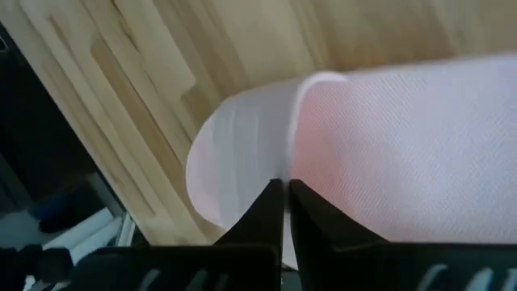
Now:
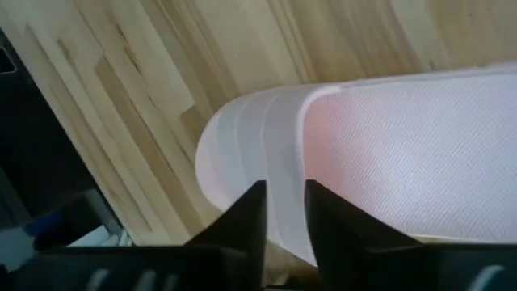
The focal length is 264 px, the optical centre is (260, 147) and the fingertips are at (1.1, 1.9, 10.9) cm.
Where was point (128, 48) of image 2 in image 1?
[124, 24]
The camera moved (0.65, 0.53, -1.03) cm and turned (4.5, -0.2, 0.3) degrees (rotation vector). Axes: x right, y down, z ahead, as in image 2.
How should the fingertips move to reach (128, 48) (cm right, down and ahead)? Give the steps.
Same point in image 1: (124, 24)
Lens distortion: small
Without the rotation = (124, 24) rotated by (-4.5, 0.2, -0.3) degrees = (129, 49)
Parallax in x = 129 − 128 = 1 px, too small to triangulate
Estimated depth ≈ 26.6 cm
Right of the camera ≈ -13.5 cm
Down from the camera ≈ -10.1 cm
Offset = (right, down, depth) − fingertips = (-13.5, -10.1, 26.6) − (1.1, 1.9, 10.9) = (-14.6, -12.0, 15.7) cm
Is that point where the fingertips would close? no
